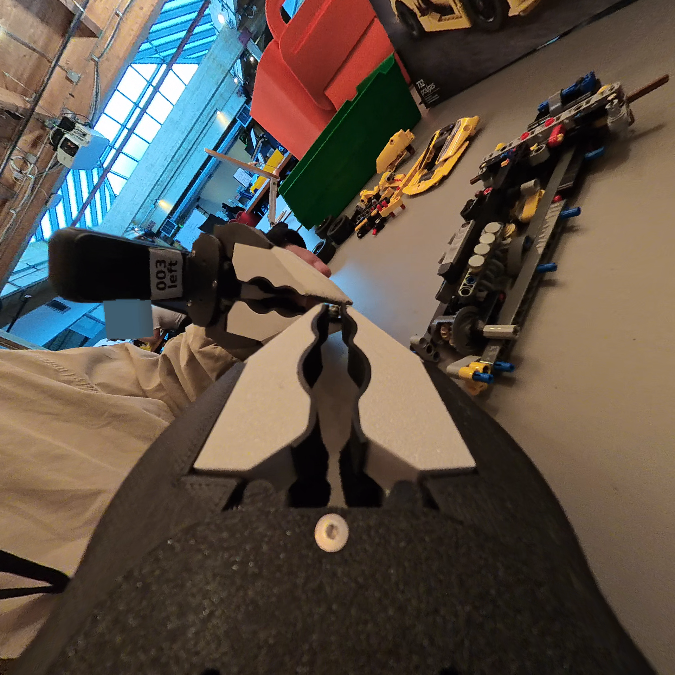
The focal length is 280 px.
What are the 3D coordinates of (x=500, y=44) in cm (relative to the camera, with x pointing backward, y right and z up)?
(-34.3, 19.7, 35.4)

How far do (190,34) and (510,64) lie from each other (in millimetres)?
7026

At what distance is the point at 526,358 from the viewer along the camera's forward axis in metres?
0.149

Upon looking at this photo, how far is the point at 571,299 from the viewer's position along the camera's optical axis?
0.489 ft

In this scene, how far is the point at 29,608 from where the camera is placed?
0.206 metres

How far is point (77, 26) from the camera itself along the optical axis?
3.306 metres

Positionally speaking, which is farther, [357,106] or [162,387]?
[357,106]

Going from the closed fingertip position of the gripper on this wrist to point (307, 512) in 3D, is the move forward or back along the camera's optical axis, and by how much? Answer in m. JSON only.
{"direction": "back", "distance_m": 0.100}

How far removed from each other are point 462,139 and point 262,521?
39.9 cm

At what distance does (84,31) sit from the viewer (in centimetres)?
336.6

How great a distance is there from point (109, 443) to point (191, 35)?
727.4cm

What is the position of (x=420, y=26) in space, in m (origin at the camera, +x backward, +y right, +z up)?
(-0.391, 0.114, 0.429)

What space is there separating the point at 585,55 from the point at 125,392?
24.50 inches

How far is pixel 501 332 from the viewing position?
14.7cm

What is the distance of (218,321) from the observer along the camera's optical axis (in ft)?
0.719

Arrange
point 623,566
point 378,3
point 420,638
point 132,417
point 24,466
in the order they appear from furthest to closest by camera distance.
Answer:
point 378,3, point 132,417, point 24,466, point 623,566, point 420,638

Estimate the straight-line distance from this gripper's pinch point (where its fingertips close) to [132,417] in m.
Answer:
0.330

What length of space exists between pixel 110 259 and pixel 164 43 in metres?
7.112

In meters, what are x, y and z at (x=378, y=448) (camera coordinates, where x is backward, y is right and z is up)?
(-0.068, 0.010, -0.027)

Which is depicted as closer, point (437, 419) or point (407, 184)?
point (437, 419)

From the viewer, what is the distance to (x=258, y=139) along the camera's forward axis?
3902 mm

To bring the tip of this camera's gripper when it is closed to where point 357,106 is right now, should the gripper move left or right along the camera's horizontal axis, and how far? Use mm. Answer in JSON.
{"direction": "right", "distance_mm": 34}

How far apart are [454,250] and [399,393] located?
120mm

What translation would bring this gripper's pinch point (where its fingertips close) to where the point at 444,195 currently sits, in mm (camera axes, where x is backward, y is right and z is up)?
(-151, 116, 137)

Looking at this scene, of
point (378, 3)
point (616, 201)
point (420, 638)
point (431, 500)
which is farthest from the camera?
point (378, 3)

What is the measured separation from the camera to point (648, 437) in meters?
0.103
